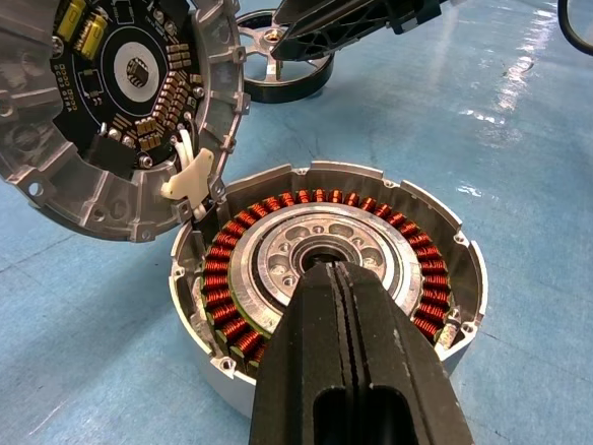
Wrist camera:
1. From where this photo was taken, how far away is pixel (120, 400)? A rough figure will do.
Roughly 5 inches.
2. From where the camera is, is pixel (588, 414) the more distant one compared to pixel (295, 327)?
Yes.
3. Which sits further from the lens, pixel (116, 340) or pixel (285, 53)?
Pixel (285, 53).
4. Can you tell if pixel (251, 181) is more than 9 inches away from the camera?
No.
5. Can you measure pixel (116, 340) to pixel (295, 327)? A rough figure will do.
Roughly 3 inches.
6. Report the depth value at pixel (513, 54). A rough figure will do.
Roughly 13 inches.
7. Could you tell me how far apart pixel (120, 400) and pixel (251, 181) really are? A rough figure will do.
Roughly 3 inches.
